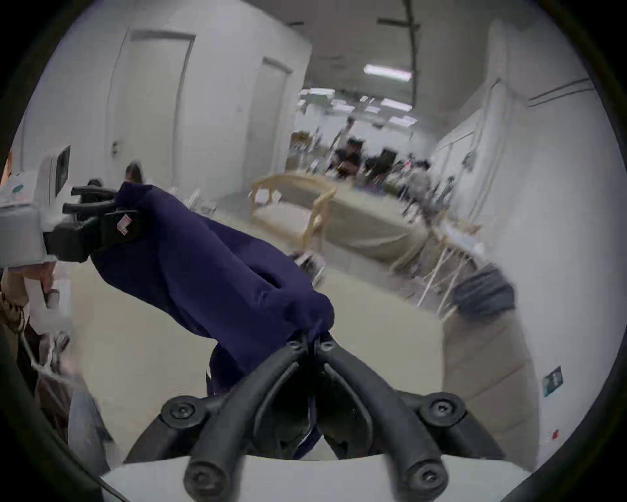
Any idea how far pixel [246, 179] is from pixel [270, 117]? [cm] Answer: Around 133.1 cm
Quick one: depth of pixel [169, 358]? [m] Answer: Around 0.417 m
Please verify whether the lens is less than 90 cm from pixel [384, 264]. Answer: No
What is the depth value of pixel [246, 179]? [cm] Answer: Around 321.3 cm
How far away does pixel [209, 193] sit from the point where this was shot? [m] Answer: Around 2.538 m
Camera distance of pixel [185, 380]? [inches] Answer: Around 15.1 in
